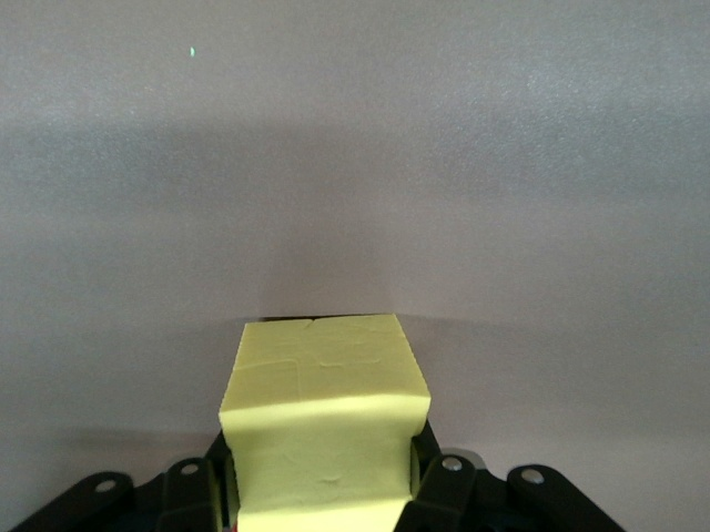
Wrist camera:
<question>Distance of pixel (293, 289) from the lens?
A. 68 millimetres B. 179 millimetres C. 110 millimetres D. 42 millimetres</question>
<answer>B. 179 millimetres</answer>
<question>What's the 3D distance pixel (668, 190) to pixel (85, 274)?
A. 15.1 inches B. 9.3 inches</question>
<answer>B. 9.3 inches</answer>
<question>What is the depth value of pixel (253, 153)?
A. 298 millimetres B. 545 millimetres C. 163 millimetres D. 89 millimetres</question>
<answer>C. 163 millimetres</answer>
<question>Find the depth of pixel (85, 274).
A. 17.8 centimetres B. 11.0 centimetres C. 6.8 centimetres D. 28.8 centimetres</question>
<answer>A. 17.8 centimetres</answer>
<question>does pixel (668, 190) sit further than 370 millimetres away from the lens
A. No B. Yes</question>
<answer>A. No</answer>
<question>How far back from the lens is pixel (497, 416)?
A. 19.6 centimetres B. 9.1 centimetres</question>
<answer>A. 19.6 centimetres</answer>
